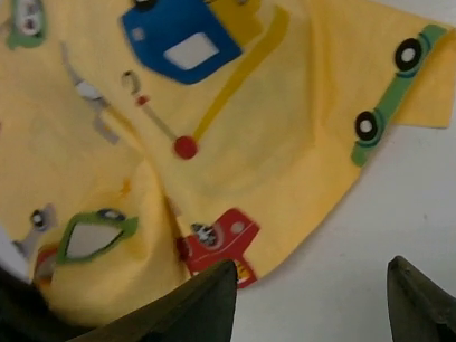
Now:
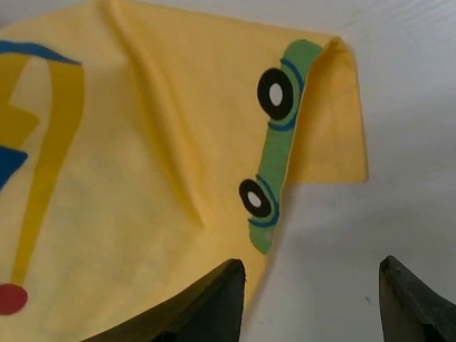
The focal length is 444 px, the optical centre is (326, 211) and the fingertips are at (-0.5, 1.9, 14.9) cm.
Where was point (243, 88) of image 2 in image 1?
[384, 48]
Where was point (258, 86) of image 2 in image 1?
[397, 48]
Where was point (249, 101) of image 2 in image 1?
[387, 57]
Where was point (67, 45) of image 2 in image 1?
out of view
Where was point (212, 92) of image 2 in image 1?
[363, 48]
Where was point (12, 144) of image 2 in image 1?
[240, 43]
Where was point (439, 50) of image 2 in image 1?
out of view
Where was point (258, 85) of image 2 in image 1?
[398, 47]
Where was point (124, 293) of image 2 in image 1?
[252, 174]
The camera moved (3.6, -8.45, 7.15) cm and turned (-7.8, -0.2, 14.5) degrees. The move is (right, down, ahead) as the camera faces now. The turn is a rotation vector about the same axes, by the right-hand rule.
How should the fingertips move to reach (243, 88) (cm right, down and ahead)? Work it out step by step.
In image 1: (384, 48)
Lens distortion: small
Corrected for the turn = (384, 48) rotated by (7.8, 0.2, -14.5) degrees = (336, -35)
Parallax in y = -35 - 88 = -123 px
Pixels from centre = -35 - 211 = -246 px
Depth = (focal length × move down - pixels from centre × move ahead) / parallax = (444 × (-8.45) - (-246) × 7.15) / (-123) = (-3751.8 - (-1758.9)) / (-123) = -1992.9 / (-123) = 16.2 cm
Right of the camera = (x - centre x) × depth / focal length = (243 - 326) × 16.2 / 444 = -3.0 cm
Down from the camera = (y - centre y) × depth / focal length = (88 - 211) × 16.2 / 444 = -4.5 cm
Offset = (right, down, depth) - fingertips = (-3.0, -4.5, 16.2) - (-0.5, 1.9, 14.9) = (-2.5, -6.4, 1.3) cm
Would the fingertips close on that exact spot? no
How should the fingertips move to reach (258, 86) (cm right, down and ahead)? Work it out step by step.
In image 1: (397, 48)
Lens distortion: small
Corrected for the turn = (397, 48) rotated by (7.8, 0.2, -14.5) degrees = (349, -38)
Parallax in y = -38 - 86 = -124 px
Pixels from centre = -38 - 211 = -249 px
Depth = (focal length × move down - pixels from centre × move ahead) / parallax = (444 × (-8.45) - (-249) × 7.15) / (-124) = (-3751.8 - (-1780.35)) / (-124) = -1971.45 / (-124) = 15.9 cm
Right of the camera = (x - centre x) × depth / focal length = (258 - 326) × 15.9 / 444 = -2.4 cm
Down from the camera = (y - centre y) × depth / focal length = (86 - 211) × 15.9 / 444 = -4.5 cm
Offset = (right, down, depth) - fingertips = (-2.4, -4.5, 15.9) - (-0.5, 1.9, 14.9) = (-1.9, -6.4, 1.0) cm
Would the fingertips close on that exact spot? no
